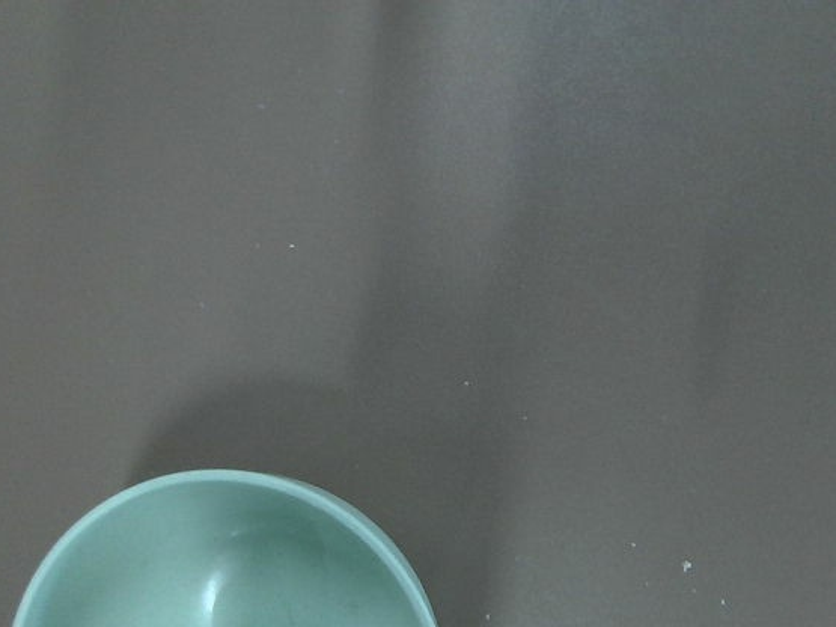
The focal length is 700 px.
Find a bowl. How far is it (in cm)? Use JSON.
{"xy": [223, 596], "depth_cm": 25.7}
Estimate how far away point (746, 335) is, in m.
0.243
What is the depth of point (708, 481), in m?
0.245
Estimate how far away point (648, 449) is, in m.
0.247
